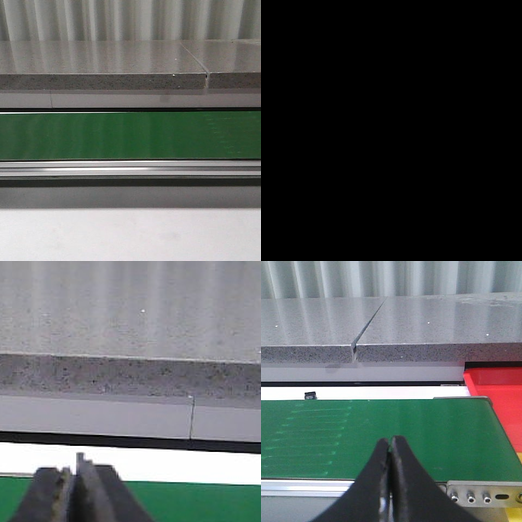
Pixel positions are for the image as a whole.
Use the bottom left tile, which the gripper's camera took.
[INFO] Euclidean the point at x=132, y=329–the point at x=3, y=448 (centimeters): 20
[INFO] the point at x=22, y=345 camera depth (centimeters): 59
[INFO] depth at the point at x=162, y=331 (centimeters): 66
